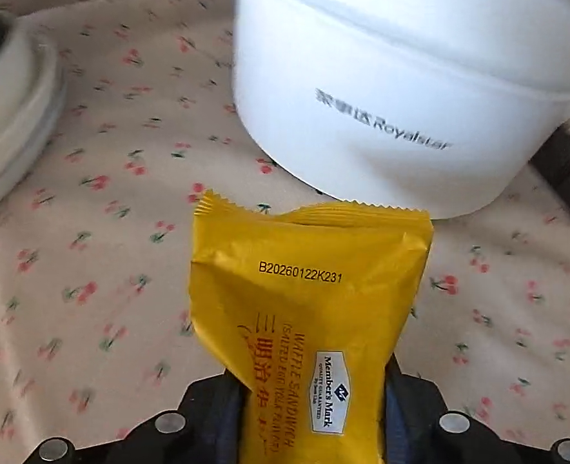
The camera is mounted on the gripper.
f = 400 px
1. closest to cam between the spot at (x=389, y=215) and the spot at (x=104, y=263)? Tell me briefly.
Should be the spot at (x=389, y=215).
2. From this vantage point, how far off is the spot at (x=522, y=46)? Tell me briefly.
Roughly 12.1 centimetres.
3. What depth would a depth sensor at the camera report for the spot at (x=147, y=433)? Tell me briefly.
It's roughly 7.2 centimetres from the lens.
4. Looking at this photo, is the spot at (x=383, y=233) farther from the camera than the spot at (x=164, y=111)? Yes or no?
no
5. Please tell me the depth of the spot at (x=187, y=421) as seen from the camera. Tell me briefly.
It's roughly 7.8 centimetres from the lens.
